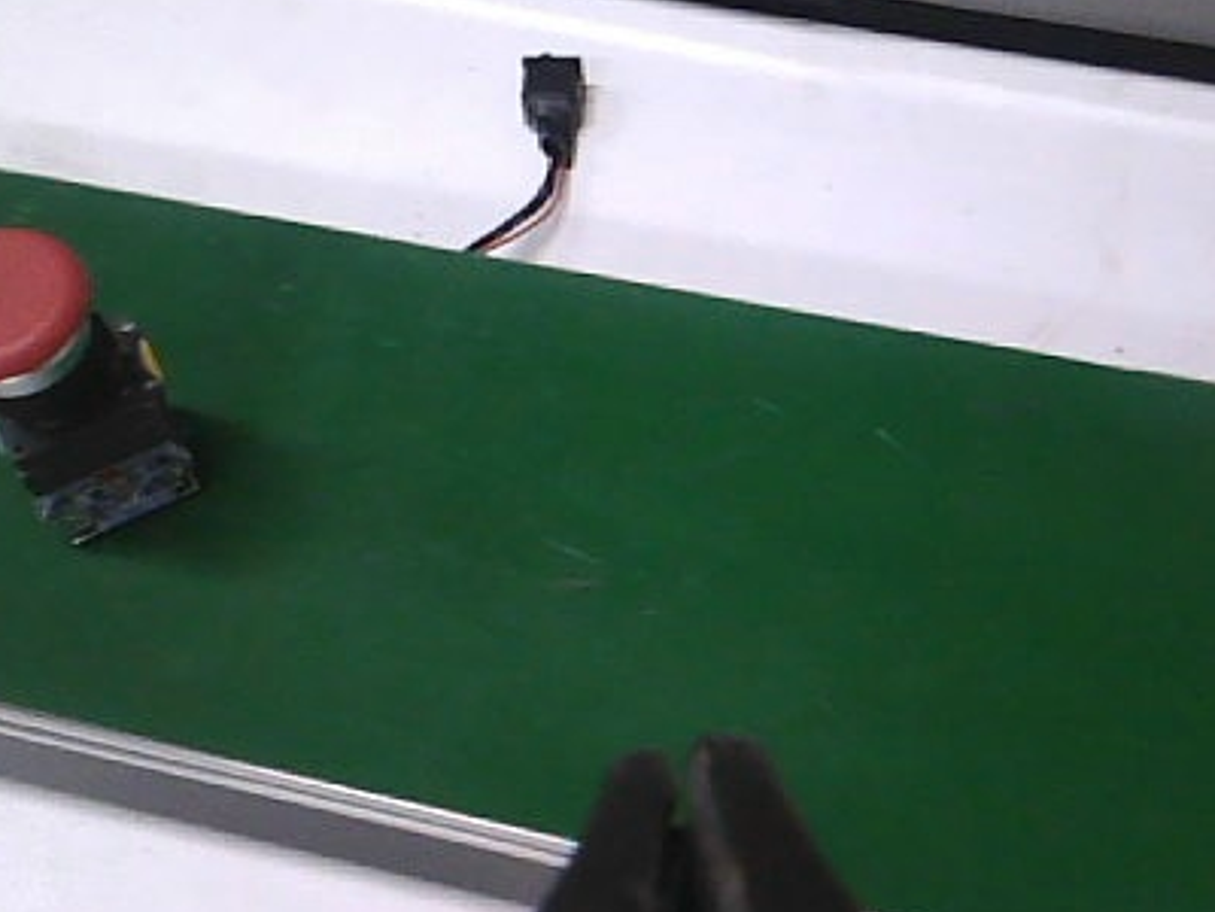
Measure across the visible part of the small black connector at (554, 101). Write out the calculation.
Real span ≈ 3.7 cm
Edge pixels: (554, 56), (554, 162)
Span in pixels = 162 - 56 = 106 px
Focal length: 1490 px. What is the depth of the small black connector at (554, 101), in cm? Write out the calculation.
Distance from the camera = focal length * real span / span in pixels = 1490 * 3.7 / 106 = 52.0 cm
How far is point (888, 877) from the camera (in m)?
0.316
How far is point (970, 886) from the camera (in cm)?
31.4
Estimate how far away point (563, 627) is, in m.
0.347
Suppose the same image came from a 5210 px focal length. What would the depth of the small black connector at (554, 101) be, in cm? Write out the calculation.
Distance from the camera = focal length * real span / span in pixels = 5210 * 3.7 / 106 = 181.9 cm
